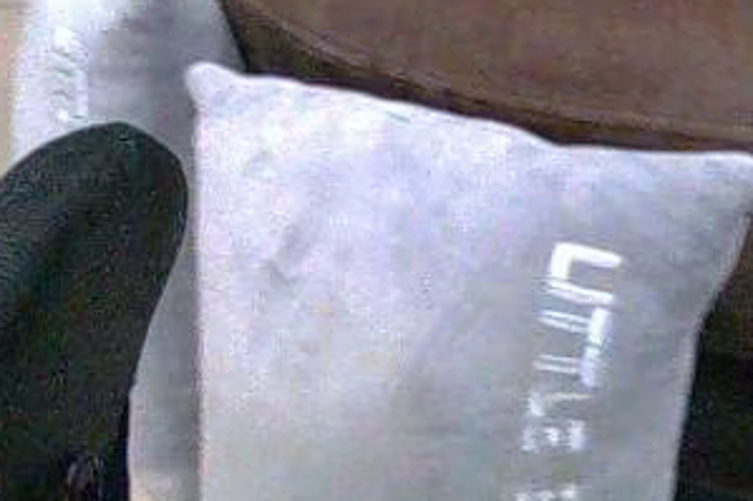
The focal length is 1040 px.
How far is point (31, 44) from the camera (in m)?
0.619
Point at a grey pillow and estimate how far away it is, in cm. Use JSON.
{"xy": [462, 386], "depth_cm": 39.3}
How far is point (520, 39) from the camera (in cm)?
46.4
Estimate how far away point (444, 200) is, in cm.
40.6
